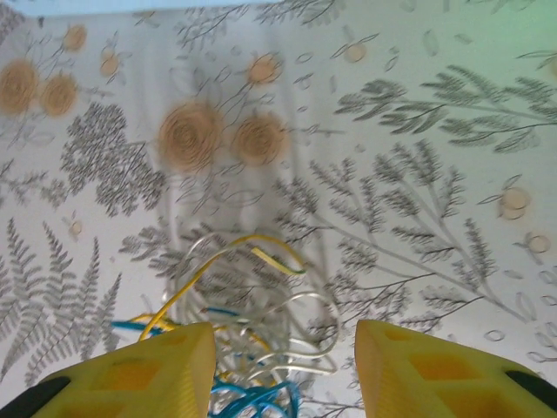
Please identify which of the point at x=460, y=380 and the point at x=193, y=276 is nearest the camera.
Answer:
point at x=460, y=380
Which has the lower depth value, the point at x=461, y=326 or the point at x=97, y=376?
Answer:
point at x=97, y=376
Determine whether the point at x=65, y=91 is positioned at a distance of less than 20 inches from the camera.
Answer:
yes
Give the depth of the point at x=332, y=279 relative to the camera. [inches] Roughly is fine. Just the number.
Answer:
6
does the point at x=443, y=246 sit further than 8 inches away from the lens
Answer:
no
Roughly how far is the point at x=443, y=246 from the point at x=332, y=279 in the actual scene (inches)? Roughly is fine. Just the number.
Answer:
2
